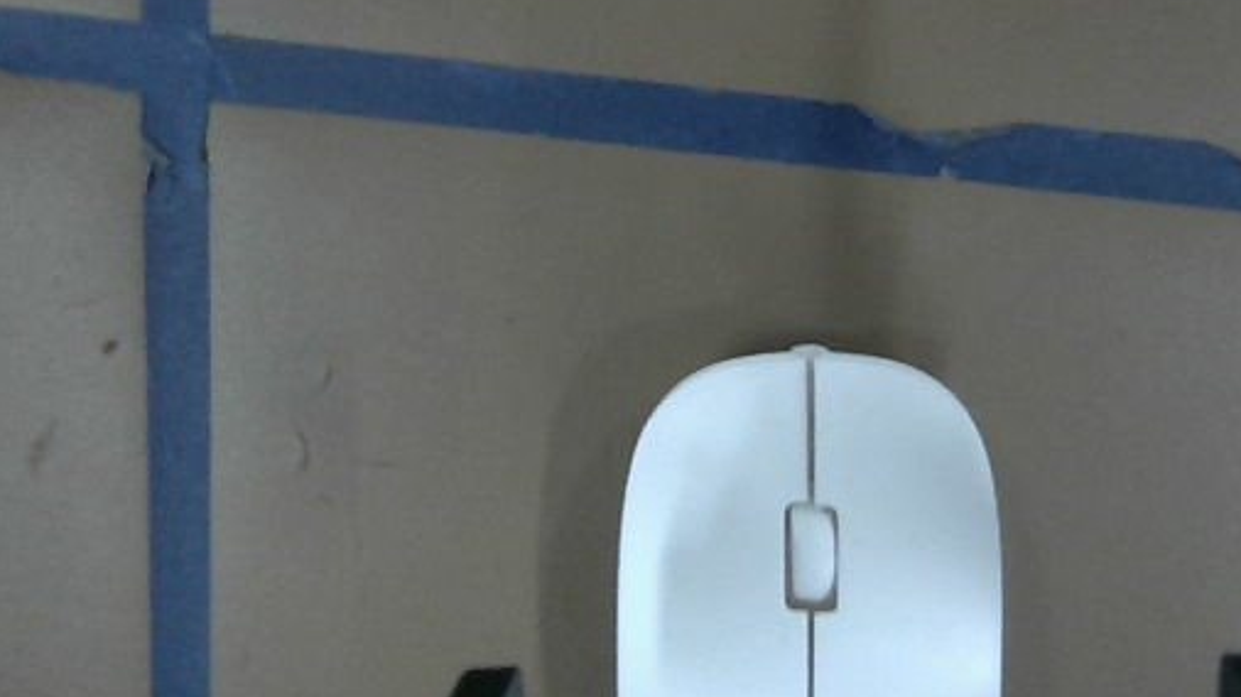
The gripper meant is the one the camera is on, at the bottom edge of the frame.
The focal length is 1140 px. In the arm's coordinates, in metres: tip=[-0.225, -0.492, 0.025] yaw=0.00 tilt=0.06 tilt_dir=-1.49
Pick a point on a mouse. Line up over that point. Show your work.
Mouse: pixel (810, 575)
Spot straight below the gripper: (860, 661)
Gap right in the picture ~ -0.007 m
Gap up in the picture ~ 0.013 m
Picture right, in the arm's axes = (cos(yaw), sin(yaw)) = (cos(0.00), sin(0.00)) = (1.000, 0.000)
Picture up, in the arm's axes = (-sin(yaw), cos(yaw)) = (0.000, 1.000)
Move = gap right * picture right + gap up * picture up = -0.007 * (1.000, 0.000) + 0.013 * (0.000, 1.000) = (-0.007, 0.013) m
Target = tip + move = (-0.225, -0.492) + (-0.007, 0.013) = (-0.232, -0.479) m
Length of the move = sqrt((-0.007)**2 + 0.013**2) = 0.015 m
Lined up already (within 0.02 m)? 0.015 < 0.02, so yes
